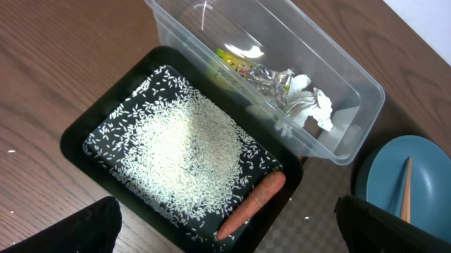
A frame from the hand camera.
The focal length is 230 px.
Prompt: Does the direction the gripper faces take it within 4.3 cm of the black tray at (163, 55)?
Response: No

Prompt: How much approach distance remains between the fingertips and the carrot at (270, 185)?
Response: ~18 cm

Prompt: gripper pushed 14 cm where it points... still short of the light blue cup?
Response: Yes

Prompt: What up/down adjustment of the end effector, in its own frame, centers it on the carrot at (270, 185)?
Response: Down by 14 cm

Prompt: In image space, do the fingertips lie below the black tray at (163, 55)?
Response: Yes

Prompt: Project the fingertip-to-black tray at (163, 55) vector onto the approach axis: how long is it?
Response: ~26 cm

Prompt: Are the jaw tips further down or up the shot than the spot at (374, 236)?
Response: Up

